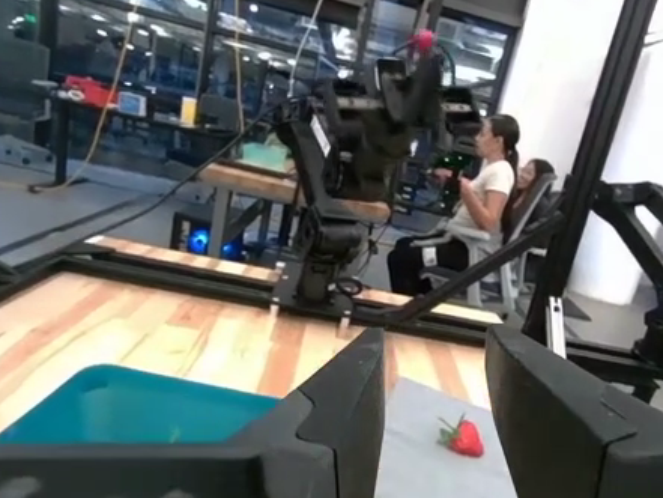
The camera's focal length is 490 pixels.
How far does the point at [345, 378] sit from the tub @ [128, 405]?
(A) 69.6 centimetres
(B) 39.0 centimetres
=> B
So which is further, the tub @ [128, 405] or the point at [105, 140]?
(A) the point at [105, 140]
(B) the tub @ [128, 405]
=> A
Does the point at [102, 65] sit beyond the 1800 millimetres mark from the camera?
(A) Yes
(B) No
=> A
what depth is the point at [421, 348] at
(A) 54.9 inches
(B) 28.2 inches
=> B
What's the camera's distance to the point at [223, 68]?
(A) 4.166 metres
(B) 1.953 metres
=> A
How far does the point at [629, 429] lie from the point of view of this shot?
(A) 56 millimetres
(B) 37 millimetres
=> A
